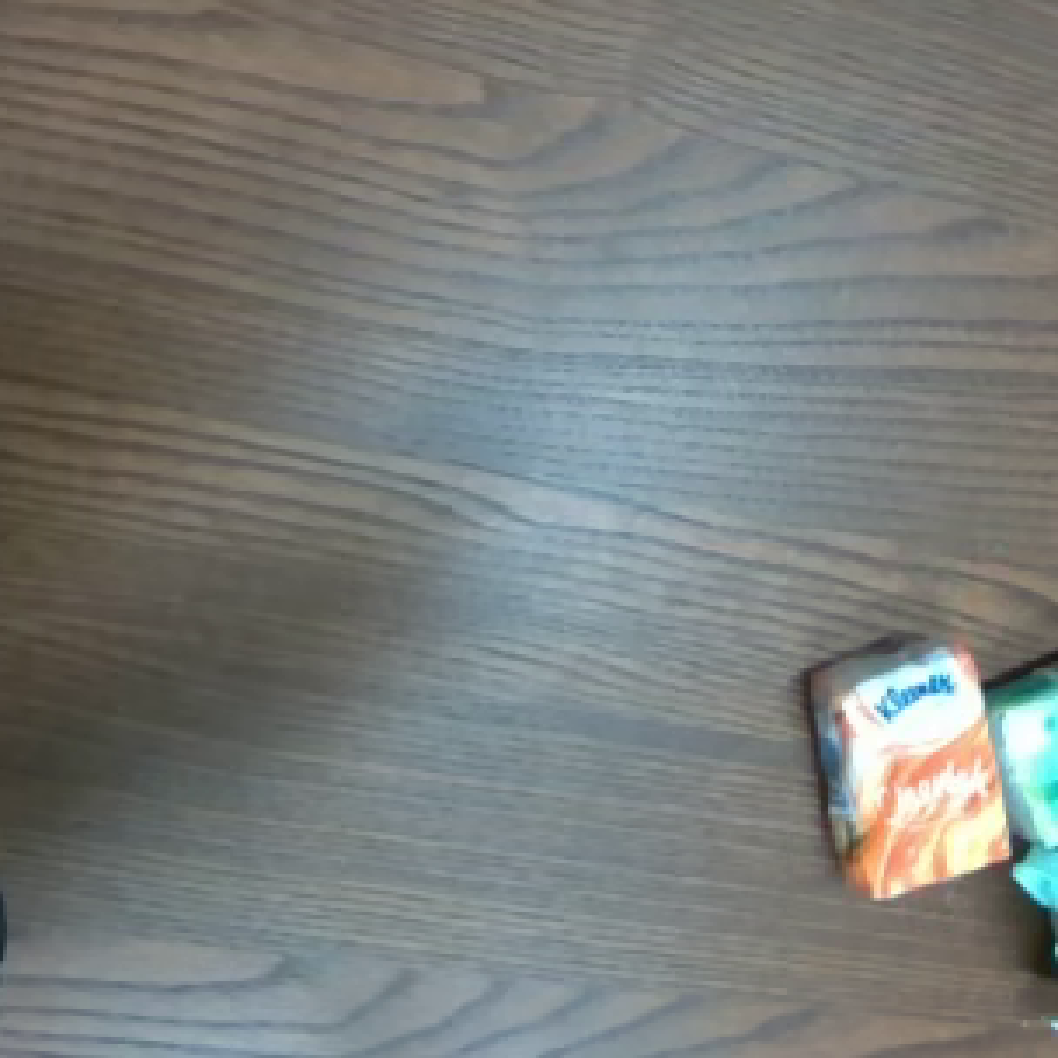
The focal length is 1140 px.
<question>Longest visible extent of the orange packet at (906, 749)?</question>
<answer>Approx. 0.078 meters.</answer>
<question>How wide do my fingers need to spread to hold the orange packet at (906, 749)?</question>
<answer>Approx. 0.055 meters.</answer>
